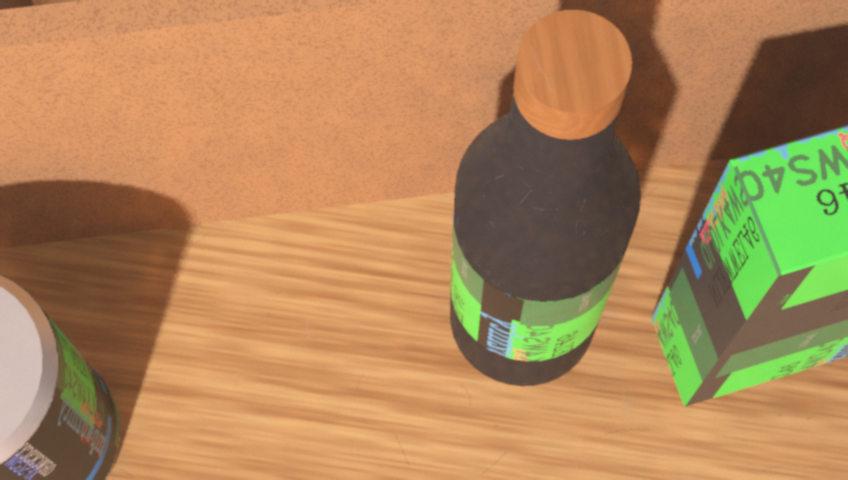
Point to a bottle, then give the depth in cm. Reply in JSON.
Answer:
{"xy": [545, 206], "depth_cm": 43.0}

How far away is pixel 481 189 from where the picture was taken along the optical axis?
44.7cm

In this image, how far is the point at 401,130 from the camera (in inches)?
21.59

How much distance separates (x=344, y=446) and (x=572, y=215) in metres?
0.187

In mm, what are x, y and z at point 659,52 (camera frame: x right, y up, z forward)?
(83, 66, 514)

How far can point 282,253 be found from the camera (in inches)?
23.88

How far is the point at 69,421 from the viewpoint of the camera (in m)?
0.503

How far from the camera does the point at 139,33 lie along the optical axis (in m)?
0.453

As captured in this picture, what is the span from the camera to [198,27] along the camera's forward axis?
454mm

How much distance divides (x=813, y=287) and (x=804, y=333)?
68mm

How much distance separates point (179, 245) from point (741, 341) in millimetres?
241

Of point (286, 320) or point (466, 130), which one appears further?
point (286, 320)

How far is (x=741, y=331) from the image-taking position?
1.580ft

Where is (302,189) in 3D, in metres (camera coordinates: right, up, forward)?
(-0.049, 0.021, 0.590)

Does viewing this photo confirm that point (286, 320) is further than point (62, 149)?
Yes

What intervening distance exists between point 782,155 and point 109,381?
29.2cm

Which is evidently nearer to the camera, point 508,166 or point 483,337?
point 508,166

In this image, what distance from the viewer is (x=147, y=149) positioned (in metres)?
0.535
